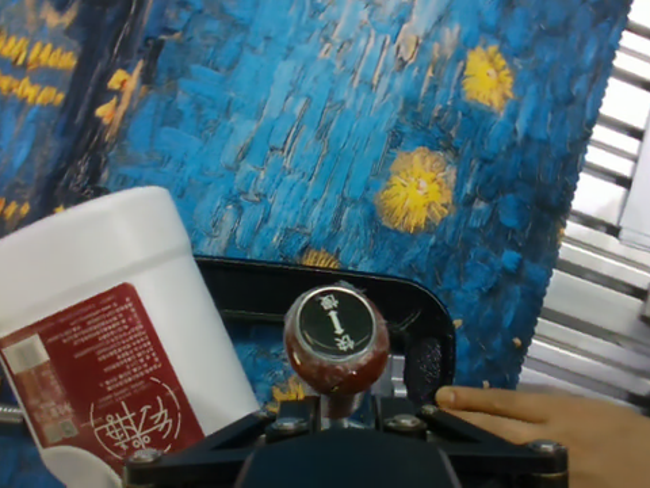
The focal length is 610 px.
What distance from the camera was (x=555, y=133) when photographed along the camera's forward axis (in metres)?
0.47

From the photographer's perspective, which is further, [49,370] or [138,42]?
[138,42]

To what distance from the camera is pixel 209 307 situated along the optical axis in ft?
1.23

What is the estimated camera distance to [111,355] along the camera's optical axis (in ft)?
1.09

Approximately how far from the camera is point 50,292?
0.33 metres

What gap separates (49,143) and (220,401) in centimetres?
23.3

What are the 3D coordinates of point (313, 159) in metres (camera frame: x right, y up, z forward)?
(-0.009, 0.064, 0.460)

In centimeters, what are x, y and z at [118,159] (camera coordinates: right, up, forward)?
(-14.9, 6.1, 45.3)

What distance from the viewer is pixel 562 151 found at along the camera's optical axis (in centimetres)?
47.1

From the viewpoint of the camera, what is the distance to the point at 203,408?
0.34 meters

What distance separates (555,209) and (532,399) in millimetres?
148

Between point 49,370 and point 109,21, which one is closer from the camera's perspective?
point 49,370

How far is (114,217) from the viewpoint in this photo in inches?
13.37

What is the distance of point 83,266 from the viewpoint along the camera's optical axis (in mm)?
332

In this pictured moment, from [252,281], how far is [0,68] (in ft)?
0.77

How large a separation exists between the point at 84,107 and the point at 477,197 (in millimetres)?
297

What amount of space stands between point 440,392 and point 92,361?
0.24 meters

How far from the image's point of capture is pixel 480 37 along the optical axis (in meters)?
0.47

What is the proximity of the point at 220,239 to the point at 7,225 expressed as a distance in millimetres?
147

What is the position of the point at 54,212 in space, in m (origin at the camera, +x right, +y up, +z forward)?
(-0.192, 0.023, 0.449)

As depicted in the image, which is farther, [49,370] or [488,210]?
[488,210]
